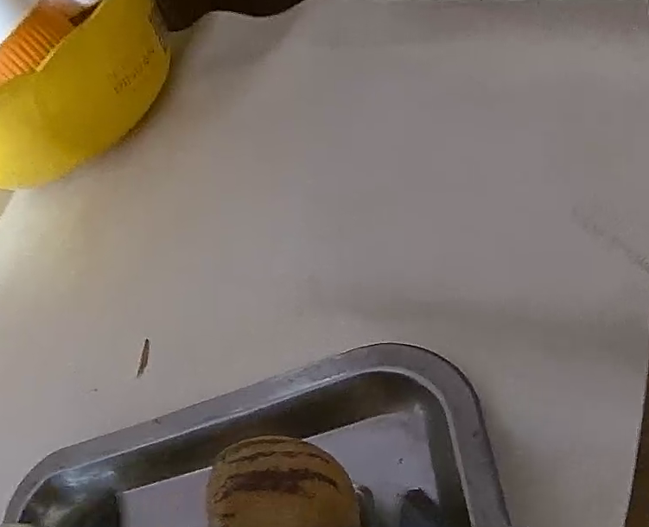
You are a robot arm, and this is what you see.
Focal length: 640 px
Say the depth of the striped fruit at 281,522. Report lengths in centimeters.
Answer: Roughly 16.6 centimeters.
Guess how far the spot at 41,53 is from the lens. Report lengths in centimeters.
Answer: It's about 36.0 centimeters away.
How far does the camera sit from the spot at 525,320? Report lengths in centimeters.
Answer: The camera is 23.0 centimeters from the spot at 525,320.
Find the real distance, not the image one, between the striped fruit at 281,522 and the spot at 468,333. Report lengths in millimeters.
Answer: About 104 millimeters apart.
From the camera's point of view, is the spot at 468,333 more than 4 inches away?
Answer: Yes.
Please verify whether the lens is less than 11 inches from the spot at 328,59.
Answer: No.
